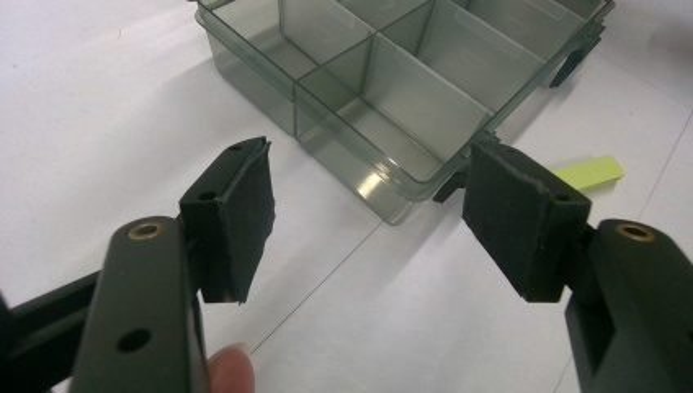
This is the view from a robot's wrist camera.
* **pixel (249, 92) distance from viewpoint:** 17.6 cm.
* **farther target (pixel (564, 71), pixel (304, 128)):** Pixel (564, 71).
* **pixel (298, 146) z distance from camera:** 17.3 cm.
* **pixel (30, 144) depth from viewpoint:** 15.5 cm.
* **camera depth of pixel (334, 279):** 14.5 cm.
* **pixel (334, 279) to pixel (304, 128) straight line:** 6.5 cm.
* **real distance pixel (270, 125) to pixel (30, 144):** 10.4 cm.
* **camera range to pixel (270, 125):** 17.7 cm.
